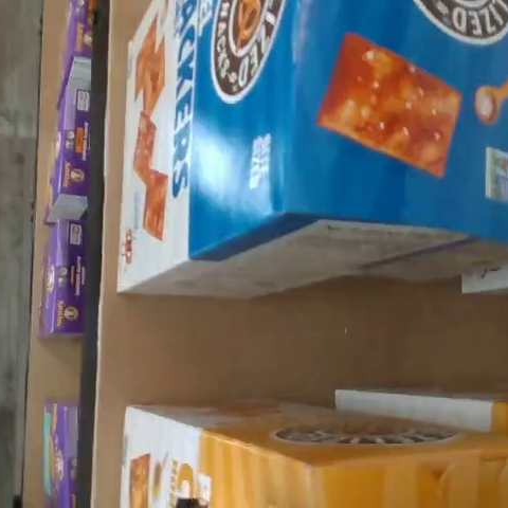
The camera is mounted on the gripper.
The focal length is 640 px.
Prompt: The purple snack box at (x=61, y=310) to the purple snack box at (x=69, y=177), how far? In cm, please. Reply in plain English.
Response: It comes to 16.4 centimeters.

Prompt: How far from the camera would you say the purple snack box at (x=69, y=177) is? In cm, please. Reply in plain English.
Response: It's 78.9 centimeters away.

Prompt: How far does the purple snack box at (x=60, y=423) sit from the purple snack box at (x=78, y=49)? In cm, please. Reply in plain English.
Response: I get 46.8 centimeters.

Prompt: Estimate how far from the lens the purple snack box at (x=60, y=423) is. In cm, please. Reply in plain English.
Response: That's 78.1 centimeters.

